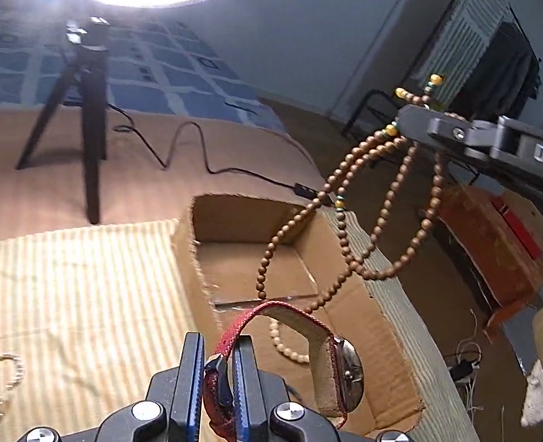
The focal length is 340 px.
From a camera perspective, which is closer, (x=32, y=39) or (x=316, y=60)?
(x=32, y=39)

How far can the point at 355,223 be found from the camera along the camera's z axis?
1.796 ft

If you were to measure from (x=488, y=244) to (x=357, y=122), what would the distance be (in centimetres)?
124.8

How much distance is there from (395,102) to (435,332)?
1216 mm

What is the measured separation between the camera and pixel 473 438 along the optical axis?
1.135 ft

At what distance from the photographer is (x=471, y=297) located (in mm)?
1388

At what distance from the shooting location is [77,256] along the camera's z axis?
0.268 metres

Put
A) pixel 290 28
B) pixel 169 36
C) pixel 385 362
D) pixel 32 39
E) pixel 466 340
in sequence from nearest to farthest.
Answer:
pixel 385 362, pixel 32 39, pixel 169 36, pixel 466 340, pixel 290 28

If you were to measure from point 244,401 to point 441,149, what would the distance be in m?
0.135

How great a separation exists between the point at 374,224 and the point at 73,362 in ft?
4.279

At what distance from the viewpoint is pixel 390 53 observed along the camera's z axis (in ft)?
6.426

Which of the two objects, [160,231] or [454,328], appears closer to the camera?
[160,231]

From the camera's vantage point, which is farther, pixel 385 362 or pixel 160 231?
pixel 160 231

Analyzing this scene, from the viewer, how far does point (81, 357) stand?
8.24 inches

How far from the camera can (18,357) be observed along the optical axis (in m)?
0.181

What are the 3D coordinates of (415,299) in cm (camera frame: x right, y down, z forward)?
(52.2, 26.3, 112.9)

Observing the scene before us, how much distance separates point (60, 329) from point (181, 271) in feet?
0.398

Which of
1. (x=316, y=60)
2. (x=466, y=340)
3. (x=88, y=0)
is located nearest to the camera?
(x=88, y=0)

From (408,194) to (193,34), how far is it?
53.86 inches

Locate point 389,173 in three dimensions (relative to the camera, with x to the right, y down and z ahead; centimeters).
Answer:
(68.9, -28.1, 190.1)

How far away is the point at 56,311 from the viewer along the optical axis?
0.733ft

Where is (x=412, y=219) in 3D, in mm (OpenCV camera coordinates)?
(709, -19, 1611)

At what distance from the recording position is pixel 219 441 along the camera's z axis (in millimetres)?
215
